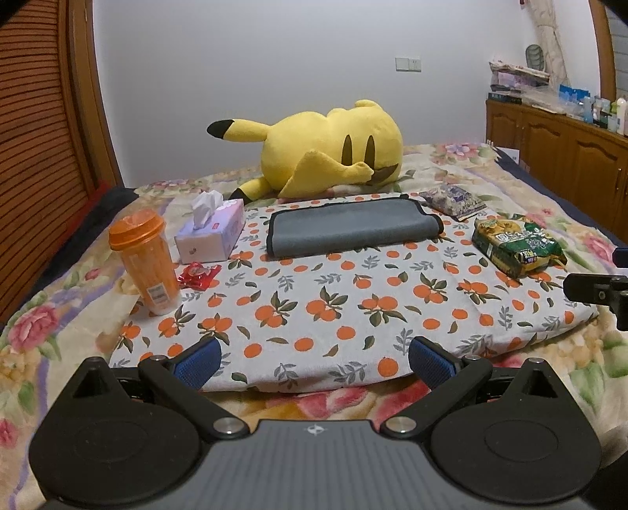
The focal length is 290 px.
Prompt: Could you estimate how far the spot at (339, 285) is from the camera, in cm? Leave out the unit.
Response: 39.3

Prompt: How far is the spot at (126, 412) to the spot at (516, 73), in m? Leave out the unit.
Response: 2.099

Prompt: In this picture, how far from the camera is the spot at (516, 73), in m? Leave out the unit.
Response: 1.158

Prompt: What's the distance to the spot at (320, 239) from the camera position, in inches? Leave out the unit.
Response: 18.1

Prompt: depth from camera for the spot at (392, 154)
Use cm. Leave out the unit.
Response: 69.7

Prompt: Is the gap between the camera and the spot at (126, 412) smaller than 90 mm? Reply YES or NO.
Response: YES

